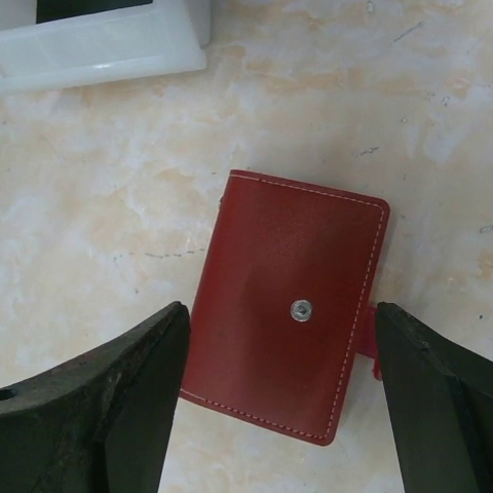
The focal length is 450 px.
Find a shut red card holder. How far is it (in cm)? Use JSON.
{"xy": [292, 277], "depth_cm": 18.7}
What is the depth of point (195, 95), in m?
0.23
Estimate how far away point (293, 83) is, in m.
0.21
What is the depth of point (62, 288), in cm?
23.9
